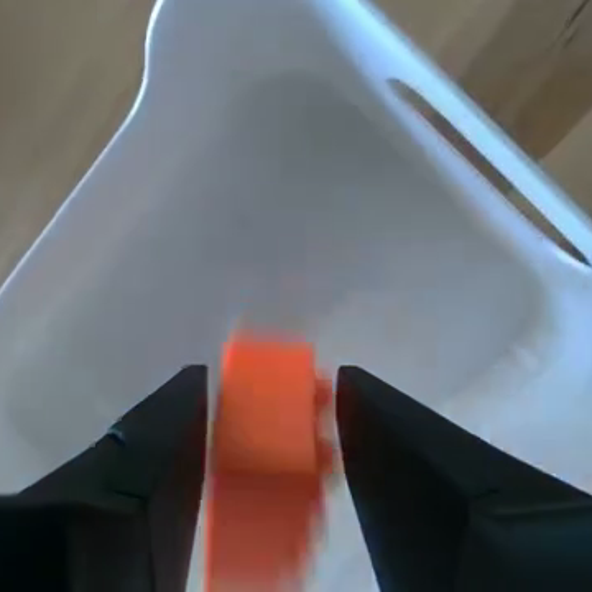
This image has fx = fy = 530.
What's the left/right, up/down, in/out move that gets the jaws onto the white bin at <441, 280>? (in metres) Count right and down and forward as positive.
0.06, 0.00, 0.07
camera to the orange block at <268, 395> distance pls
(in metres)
0.11
